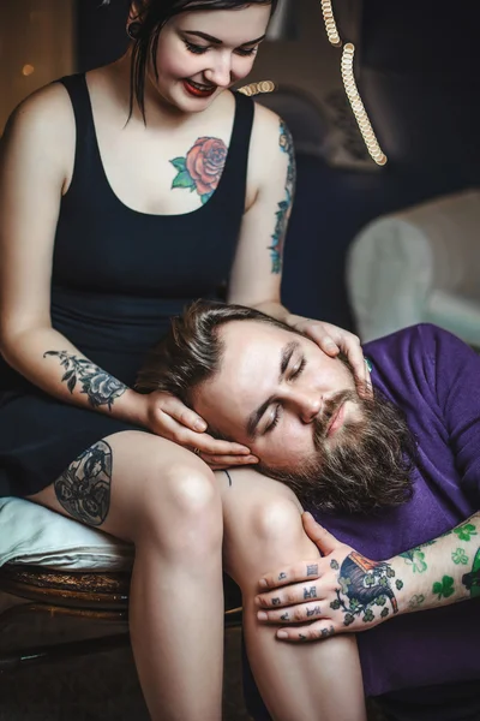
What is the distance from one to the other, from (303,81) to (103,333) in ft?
4.60

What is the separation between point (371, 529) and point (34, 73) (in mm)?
1163

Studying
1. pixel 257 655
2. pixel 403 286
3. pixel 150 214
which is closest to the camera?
pixel 257 655

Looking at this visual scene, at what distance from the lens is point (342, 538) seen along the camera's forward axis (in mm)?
1247

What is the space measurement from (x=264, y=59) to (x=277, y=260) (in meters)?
1.05

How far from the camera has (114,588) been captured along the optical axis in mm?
1279

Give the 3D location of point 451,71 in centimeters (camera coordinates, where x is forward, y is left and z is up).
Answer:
(276, -62, 84)

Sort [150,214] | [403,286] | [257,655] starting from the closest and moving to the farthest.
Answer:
[257,655], [150,214], [403,286]

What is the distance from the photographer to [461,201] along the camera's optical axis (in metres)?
2.71

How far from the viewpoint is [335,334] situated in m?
1.36

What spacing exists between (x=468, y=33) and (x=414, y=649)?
2000 mm

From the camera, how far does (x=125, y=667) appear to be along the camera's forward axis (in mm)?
1717

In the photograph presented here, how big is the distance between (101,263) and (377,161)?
164 cm

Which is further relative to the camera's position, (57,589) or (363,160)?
(363,160)

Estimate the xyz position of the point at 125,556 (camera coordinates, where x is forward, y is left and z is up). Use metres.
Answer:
(1.29, 0.16, -0.27)

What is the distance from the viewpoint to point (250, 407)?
125 centimetres

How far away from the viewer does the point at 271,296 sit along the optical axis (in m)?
1.60

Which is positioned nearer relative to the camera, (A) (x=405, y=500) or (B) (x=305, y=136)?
(A) (x=405, y=500)

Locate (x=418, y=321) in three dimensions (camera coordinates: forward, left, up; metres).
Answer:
(2.54, -0.48, 0.10)

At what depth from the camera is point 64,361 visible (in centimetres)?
137

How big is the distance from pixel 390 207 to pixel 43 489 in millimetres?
1879

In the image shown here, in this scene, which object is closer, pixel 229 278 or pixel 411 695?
pixel 411 695

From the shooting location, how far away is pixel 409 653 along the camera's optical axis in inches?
48.2
